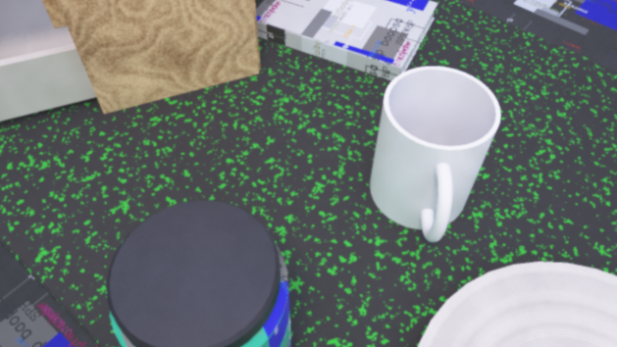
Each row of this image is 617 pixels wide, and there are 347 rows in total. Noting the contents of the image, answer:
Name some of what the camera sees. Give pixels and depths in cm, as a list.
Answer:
- book [345,21]: 57.3 cm
- mug [419,164]: 37.6 cm
- jar [203,303]: 24.8 cm

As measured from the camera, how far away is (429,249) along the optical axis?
0.43 meters

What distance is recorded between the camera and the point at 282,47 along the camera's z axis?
22.75 inches

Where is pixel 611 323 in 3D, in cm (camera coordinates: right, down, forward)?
(21.9, 10.8, 38.3)

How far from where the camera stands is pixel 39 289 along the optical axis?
3.922 ft

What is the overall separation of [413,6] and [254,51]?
19.6 centimetres

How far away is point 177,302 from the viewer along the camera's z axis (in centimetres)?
24.8

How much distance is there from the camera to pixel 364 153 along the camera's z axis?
1.604ft

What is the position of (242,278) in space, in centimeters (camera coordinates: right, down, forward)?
(-3.1, 5.0, 25.5)

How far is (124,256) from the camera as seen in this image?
0.859ft

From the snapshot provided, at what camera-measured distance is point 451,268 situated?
42.0 centimetres

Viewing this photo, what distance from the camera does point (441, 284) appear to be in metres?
0.41
